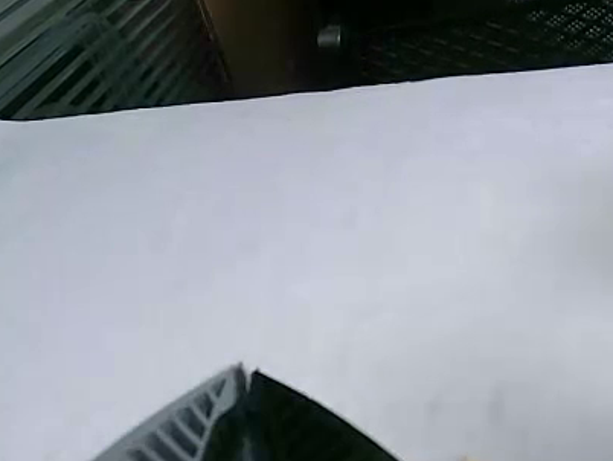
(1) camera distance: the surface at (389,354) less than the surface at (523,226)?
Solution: yes
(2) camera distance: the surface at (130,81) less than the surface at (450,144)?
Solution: no
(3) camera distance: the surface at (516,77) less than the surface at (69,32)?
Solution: yes
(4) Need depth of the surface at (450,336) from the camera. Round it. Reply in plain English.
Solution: The camera sees the surface at (450,336) at a depth of 0.29 m.
